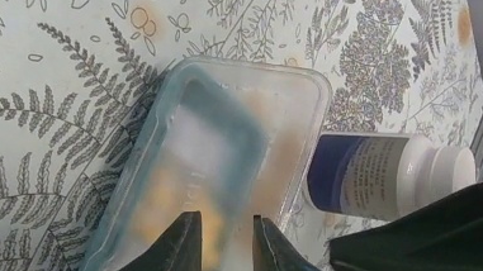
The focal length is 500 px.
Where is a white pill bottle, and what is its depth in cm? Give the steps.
Location: (383, 176)
Endpoints: (308, 175), (474, 178)
Size in pixels = √((474 − 308)² + (178 − 175)²) = 166 px
Actual size ≈ 8.9 cm
Depth = focal length × actual size ÷ size in pixels = 500 × 8.9 ÷ 166 = 26.8 cm
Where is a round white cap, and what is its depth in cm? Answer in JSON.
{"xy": [453, 172], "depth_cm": 24.6}
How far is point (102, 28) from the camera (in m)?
0.189
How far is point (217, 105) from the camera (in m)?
0.222
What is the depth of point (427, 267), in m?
0.194
